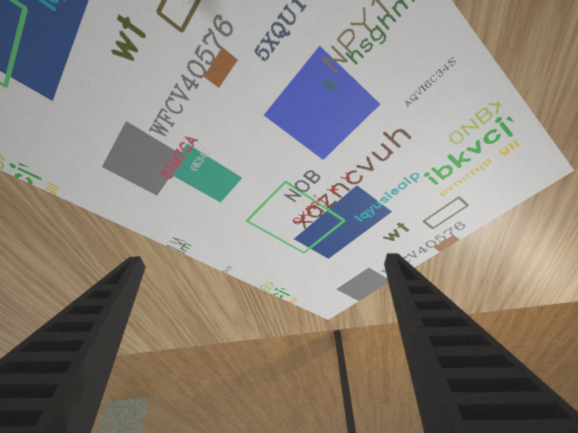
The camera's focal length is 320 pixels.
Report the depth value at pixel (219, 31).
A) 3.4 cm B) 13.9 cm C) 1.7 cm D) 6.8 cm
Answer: B)
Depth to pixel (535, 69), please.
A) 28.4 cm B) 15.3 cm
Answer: B)
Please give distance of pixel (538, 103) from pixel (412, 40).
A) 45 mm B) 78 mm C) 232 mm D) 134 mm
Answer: B)
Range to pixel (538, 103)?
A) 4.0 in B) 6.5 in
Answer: B)
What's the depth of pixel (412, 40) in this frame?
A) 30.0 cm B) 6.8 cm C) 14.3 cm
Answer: C)
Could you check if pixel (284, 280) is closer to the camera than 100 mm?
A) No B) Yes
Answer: A)
